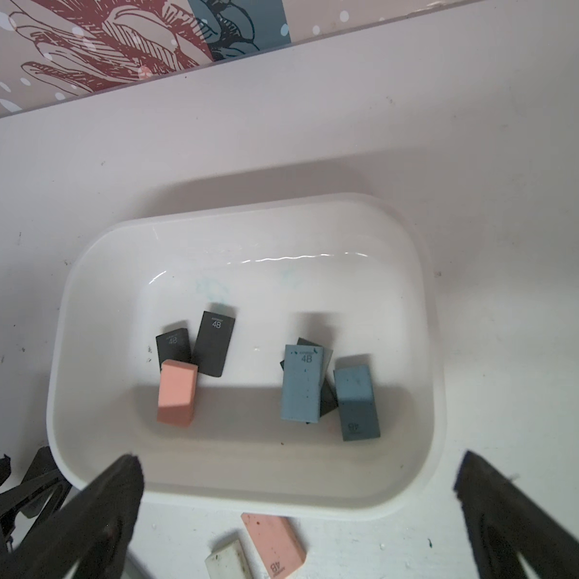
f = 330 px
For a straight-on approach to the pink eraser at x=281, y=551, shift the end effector 12 mm to the left and 155 mm down.
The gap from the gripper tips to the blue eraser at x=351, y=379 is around 135 mm.
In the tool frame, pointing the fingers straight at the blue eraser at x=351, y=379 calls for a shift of 36 mm to the right and 66 mm down.
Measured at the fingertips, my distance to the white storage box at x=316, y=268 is 172 mm.
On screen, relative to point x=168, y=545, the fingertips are higher.
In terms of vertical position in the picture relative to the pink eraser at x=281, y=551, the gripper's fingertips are further up.
